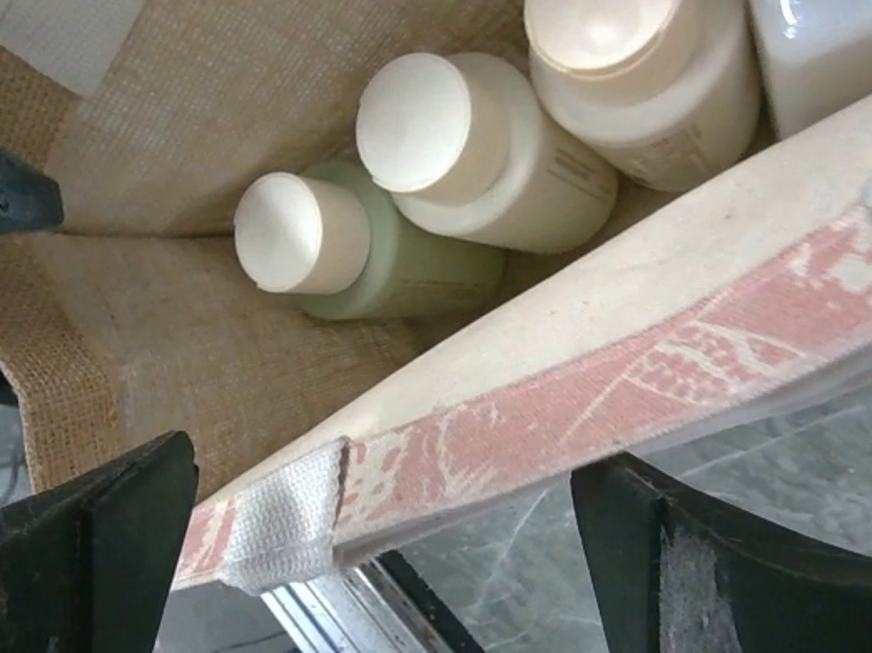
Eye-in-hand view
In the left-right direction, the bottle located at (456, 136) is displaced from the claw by 19 mm right.
